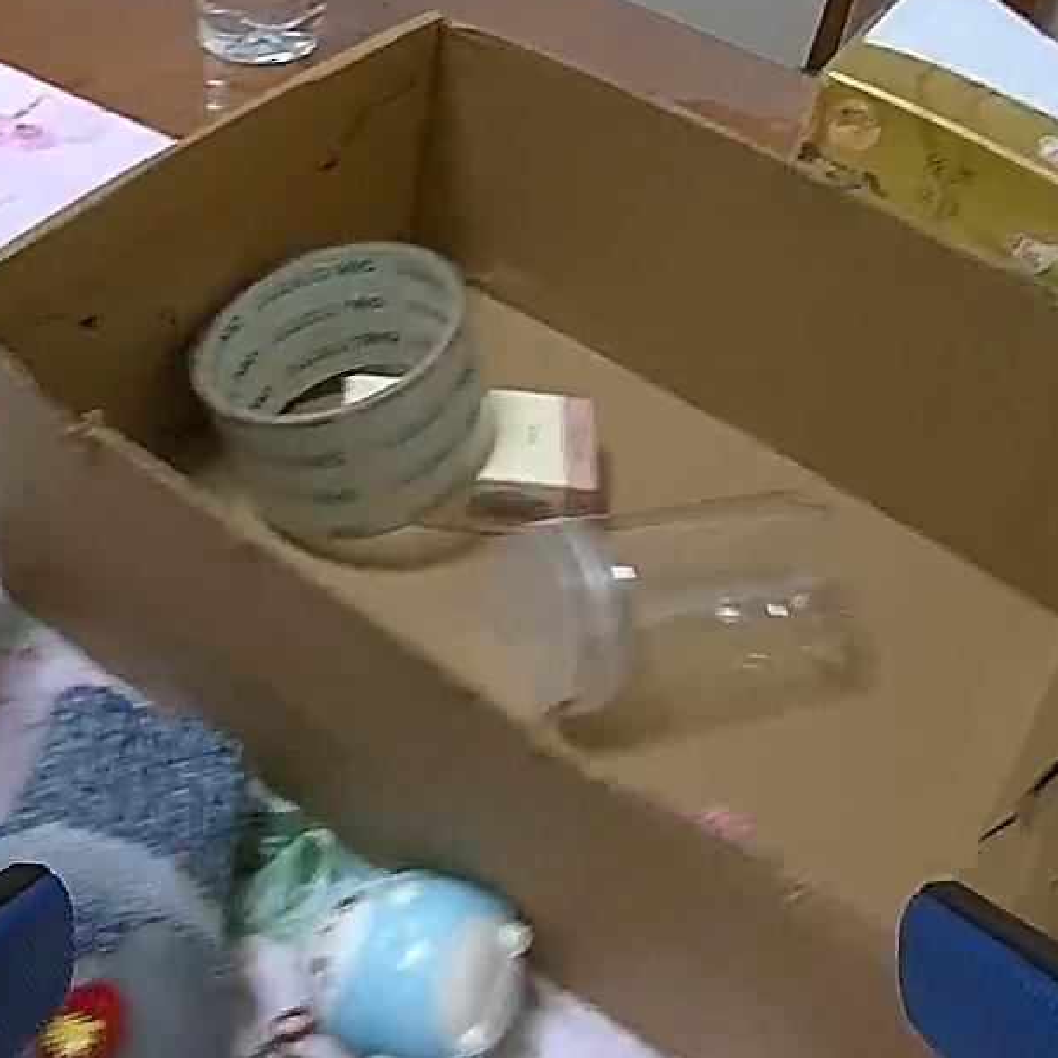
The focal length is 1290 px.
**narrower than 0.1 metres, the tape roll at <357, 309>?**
yes

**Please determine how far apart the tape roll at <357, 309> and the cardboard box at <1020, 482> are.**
0.218 metres

